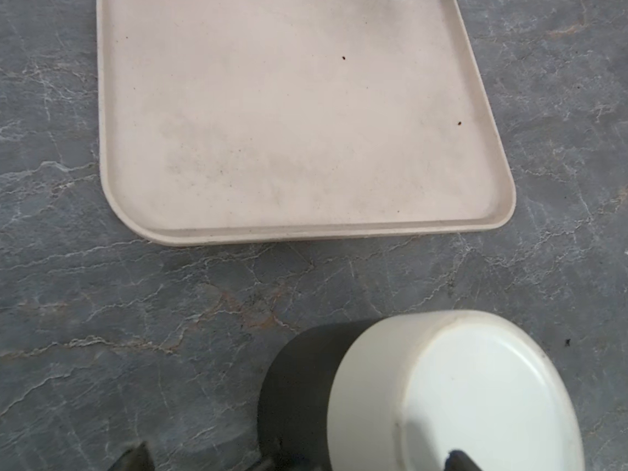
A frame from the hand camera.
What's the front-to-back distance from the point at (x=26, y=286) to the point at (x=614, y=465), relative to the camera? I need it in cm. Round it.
9cm
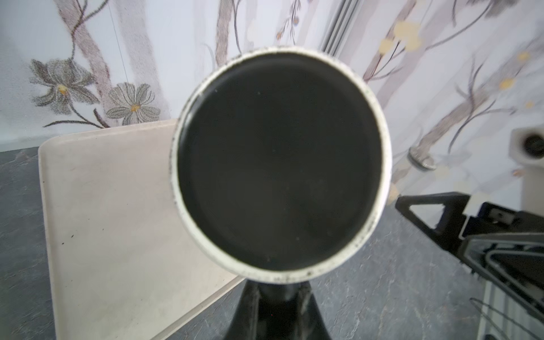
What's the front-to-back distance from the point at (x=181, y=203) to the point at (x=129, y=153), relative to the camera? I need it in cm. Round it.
32cm
